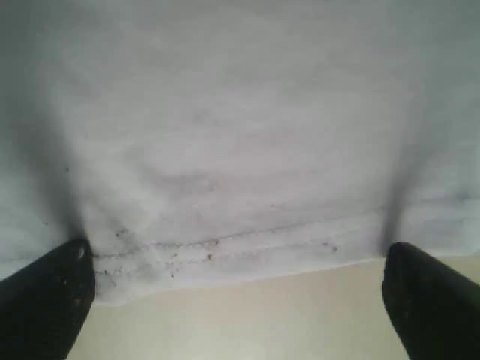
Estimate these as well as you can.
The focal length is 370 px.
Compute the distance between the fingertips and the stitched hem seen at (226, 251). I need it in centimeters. The fingertips are 1.7 centimeters from the stitched hem seen at (226, 251).
